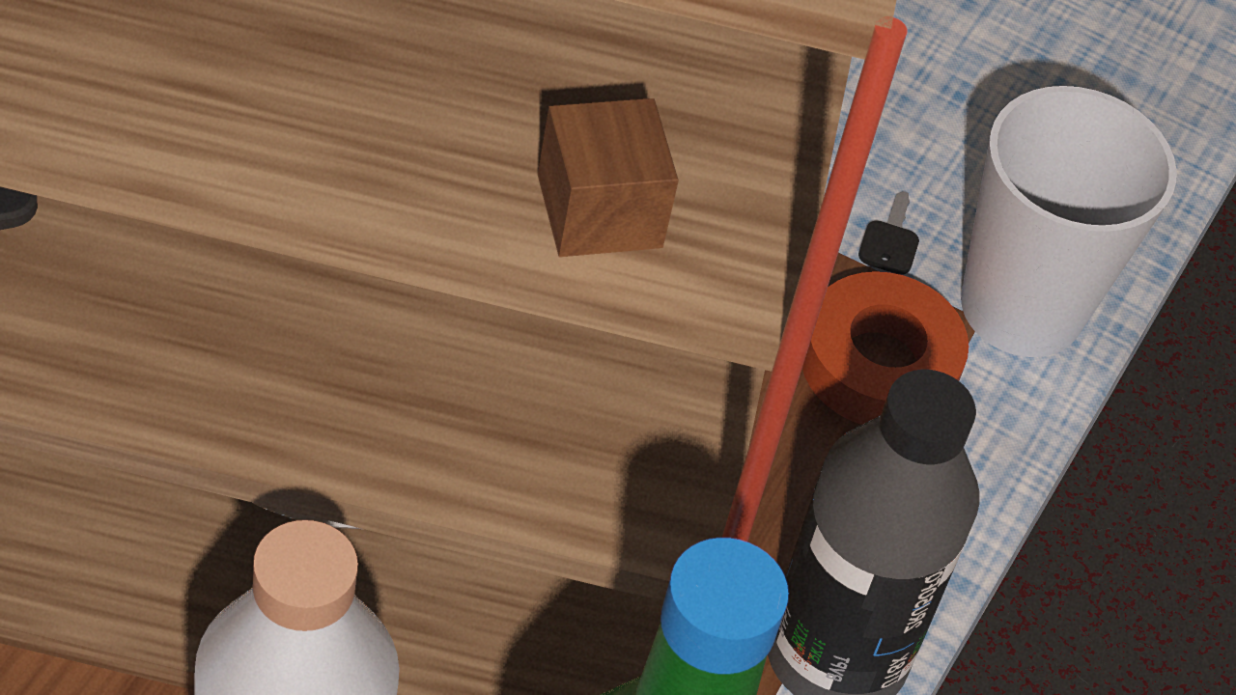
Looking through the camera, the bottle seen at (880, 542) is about 36.8 inches away.
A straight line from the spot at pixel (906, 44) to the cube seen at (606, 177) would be 19.8 inches long.
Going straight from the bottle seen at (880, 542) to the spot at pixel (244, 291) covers 9.1 inches.
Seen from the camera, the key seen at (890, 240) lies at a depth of 45.7 inches.
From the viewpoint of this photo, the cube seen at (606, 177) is 30.0 inches away.
